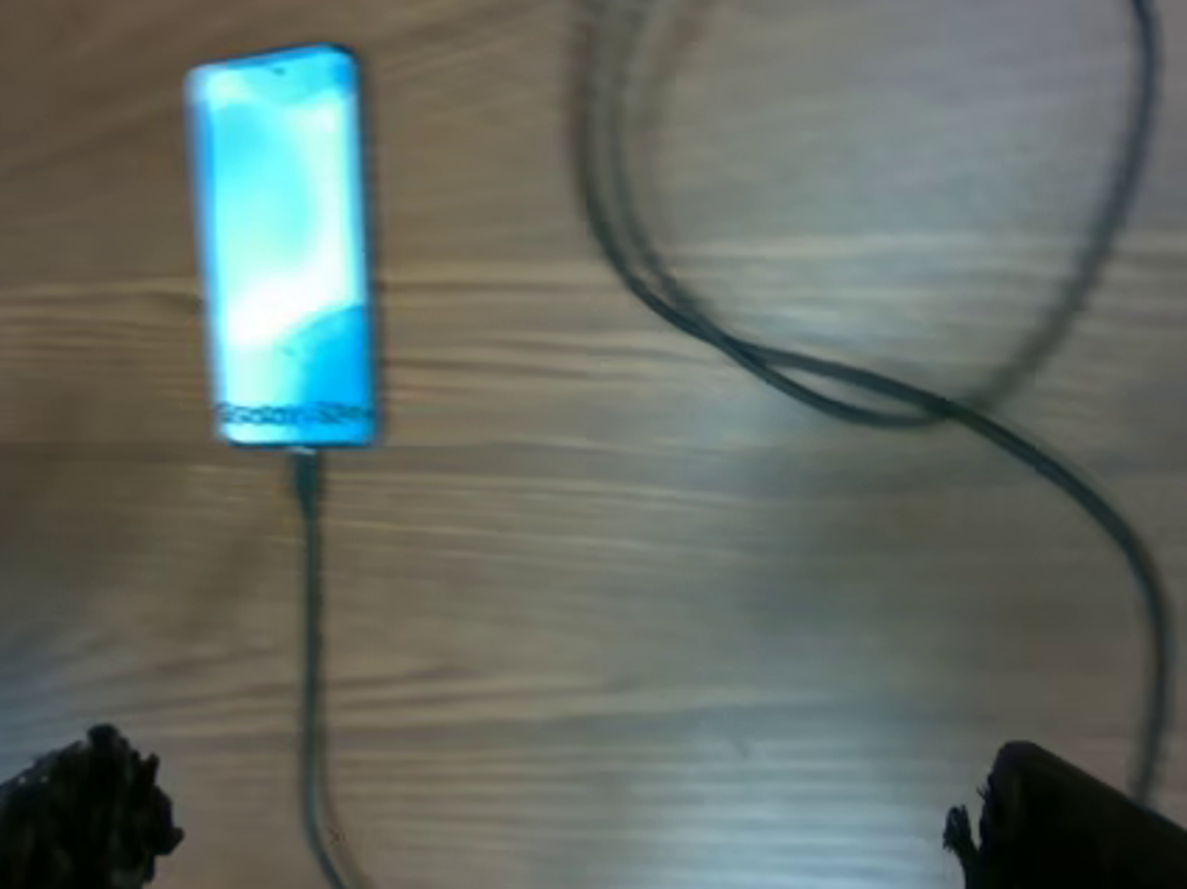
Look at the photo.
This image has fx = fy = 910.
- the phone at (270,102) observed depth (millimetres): 364
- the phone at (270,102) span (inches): 6.2
